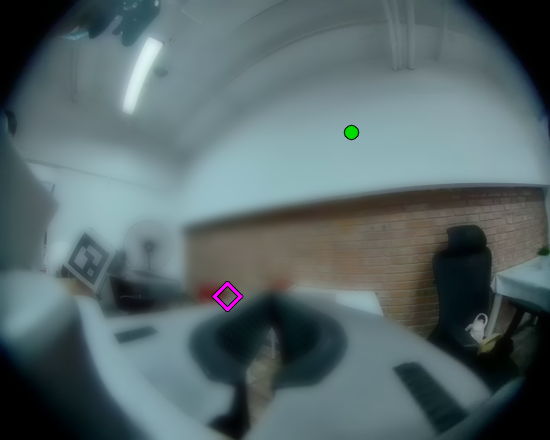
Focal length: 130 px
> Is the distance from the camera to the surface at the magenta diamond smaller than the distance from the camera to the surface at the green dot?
no
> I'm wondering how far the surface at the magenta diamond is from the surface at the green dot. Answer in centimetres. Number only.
202.7
